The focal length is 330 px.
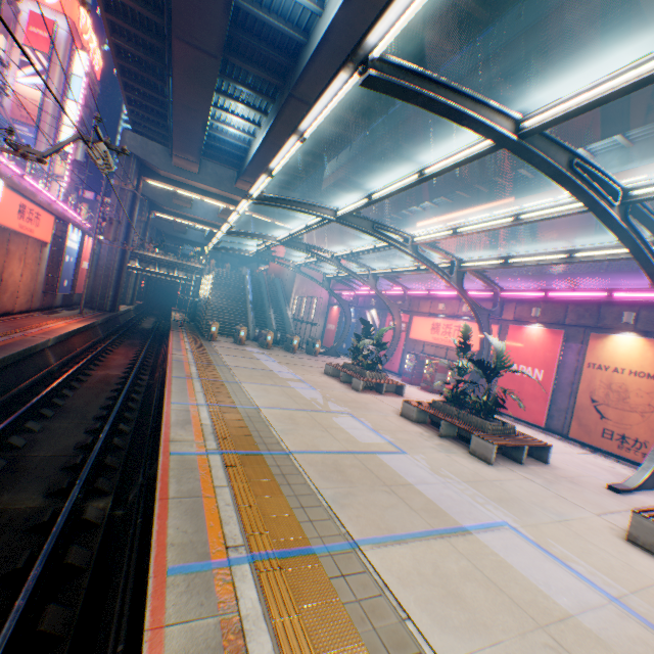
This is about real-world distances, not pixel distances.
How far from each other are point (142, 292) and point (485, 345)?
2439 inches

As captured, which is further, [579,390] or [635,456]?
[579,390]

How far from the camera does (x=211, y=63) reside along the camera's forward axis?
1559 cm

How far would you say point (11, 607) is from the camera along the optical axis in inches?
157

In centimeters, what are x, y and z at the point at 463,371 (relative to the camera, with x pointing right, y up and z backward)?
(471, -153, -1129)

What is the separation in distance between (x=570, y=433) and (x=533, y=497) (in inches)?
315

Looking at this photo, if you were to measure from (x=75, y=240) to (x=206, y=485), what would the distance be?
23.1 meters

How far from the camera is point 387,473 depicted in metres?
6.96

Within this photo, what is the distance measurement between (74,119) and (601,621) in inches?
2539

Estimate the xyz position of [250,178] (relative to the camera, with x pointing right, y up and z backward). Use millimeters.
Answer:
(-6653, 12994, -28578)

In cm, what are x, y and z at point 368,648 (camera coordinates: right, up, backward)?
(39, -304, -309)

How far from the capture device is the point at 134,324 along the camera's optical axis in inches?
1265

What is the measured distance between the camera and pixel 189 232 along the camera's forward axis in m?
62.7

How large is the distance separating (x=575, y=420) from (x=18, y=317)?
26.4m

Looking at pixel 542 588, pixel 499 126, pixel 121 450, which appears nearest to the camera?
pixel 542 588

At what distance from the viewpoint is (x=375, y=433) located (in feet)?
31.2

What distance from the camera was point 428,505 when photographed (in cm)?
596

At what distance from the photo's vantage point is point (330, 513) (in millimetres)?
5145

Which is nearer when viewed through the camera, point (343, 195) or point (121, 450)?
point (121, 450)

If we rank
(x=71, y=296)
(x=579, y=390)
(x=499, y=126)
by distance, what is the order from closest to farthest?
(x=499, y=126)
(x=579, y=390)
(x=71, y=296)

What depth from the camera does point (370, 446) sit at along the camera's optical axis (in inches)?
331

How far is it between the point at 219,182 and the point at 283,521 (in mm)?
32268

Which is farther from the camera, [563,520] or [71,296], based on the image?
[71,296]
